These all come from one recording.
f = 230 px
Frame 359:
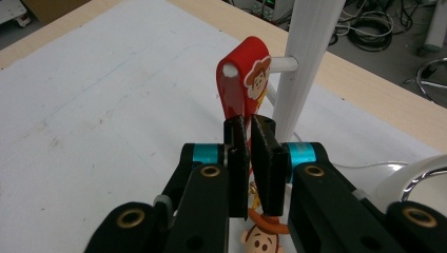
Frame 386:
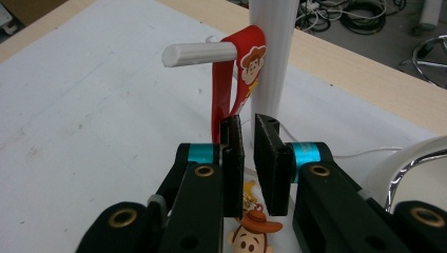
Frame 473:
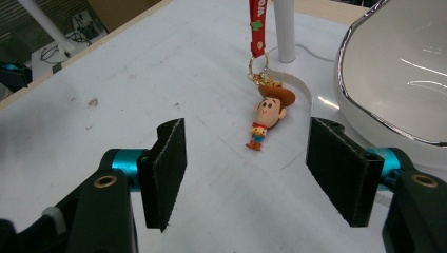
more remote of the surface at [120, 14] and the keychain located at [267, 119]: the surface at [120, 14]
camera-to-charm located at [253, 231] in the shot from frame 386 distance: 6.7 inches
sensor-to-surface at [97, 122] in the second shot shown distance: 10.4 inches
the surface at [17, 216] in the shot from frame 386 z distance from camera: 8.6 inches
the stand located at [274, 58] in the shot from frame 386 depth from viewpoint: 4.3 inches
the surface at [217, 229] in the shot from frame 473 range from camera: 7.7 inches
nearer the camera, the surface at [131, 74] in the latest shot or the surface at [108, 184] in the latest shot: the surface at [108, 184] in the latest shot
